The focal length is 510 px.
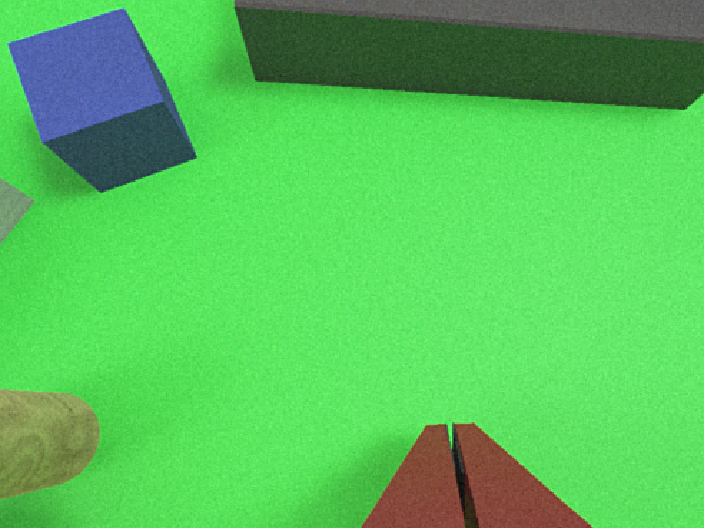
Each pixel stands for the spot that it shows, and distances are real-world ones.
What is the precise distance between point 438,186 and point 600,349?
6.6 centimetres

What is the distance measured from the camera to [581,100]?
0.157 m

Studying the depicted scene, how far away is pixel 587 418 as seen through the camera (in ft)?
0.435

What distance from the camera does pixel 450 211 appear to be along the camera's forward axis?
0.490ft

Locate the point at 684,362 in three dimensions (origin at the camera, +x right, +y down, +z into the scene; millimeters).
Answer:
(94, 28, 137)

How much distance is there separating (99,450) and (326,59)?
11.9cm

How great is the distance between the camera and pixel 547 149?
0.509ft

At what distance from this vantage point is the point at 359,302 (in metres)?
0.142

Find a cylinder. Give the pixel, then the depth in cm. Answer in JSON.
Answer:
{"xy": [6, 442], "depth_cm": 9.8}

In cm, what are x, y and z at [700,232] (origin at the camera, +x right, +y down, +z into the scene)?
(10.5, -1.0, 14.8)

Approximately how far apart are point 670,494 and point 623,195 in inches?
3.36

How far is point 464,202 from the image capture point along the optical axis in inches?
5.91

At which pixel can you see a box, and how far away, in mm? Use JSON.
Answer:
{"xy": [498, 17], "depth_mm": 131}

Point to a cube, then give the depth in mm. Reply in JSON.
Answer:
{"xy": [102, 100], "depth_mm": 127}

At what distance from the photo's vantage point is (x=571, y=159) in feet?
0.506

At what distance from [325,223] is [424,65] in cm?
5.3

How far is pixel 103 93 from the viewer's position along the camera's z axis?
0.127 metres
